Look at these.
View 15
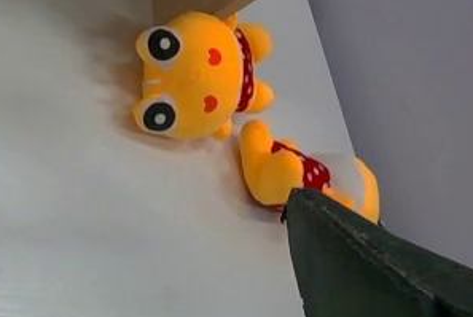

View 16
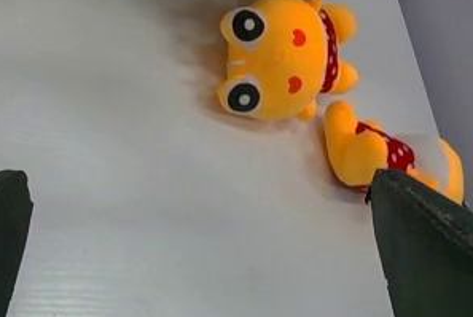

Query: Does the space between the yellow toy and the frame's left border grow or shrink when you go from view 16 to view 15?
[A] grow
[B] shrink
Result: B
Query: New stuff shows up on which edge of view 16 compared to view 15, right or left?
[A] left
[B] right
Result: A
